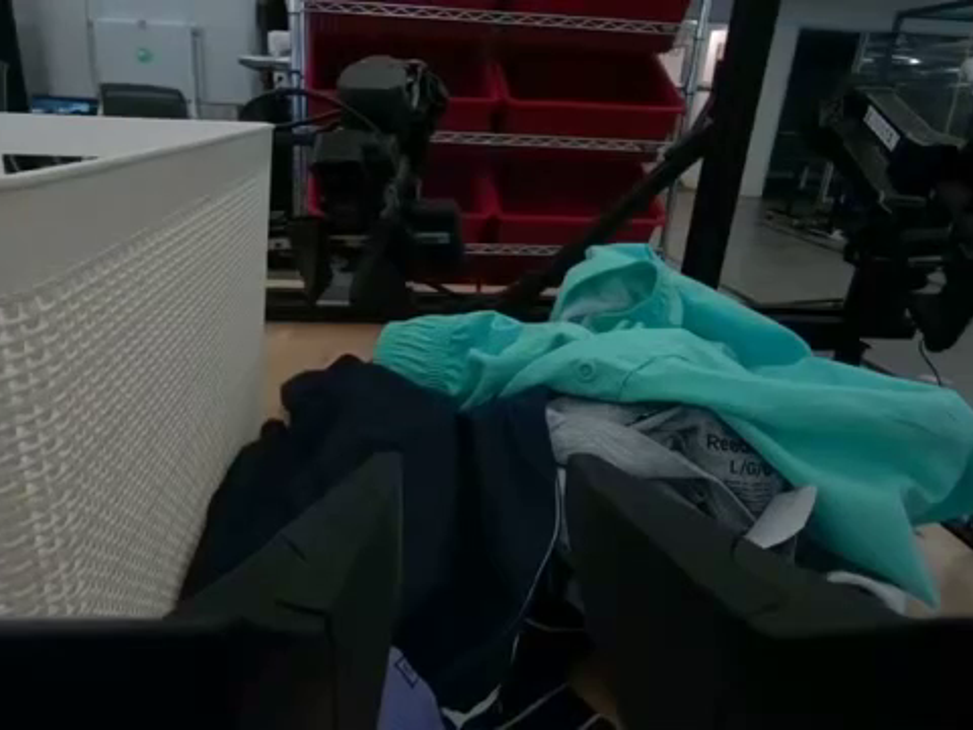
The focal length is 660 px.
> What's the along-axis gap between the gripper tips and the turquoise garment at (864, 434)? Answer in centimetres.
14.2
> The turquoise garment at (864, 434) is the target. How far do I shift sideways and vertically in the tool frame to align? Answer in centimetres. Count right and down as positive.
16.6, 5.8
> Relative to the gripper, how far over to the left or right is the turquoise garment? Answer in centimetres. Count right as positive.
16.6
